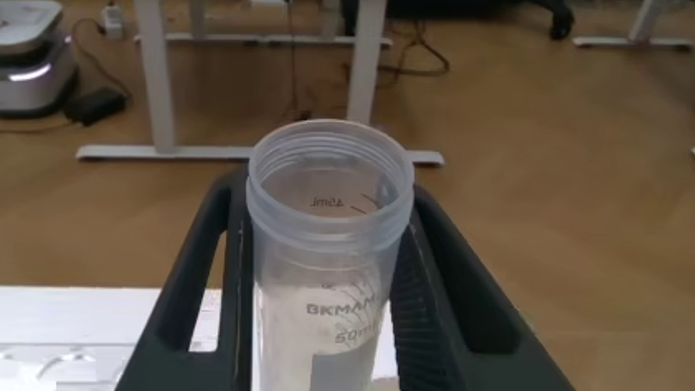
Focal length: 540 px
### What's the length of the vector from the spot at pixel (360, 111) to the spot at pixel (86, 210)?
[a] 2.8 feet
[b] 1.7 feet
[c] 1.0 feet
[a]

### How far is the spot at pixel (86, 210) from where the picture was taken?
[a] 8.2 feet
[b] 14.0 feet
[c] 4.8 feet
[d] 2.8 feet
[c]

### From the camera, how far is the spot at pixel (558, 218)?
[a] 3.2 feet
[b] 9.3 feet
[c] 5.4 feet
[c]

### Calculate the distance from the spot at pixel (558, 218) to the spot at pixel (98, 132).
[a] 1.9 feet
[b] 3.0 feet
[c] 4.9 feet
[c]

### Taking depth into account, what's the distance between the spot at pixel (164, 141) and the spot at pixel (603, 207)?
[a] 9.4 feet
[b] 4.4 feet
[b]

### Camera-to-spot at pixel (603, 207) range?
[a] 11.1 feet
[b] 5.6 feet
[b]

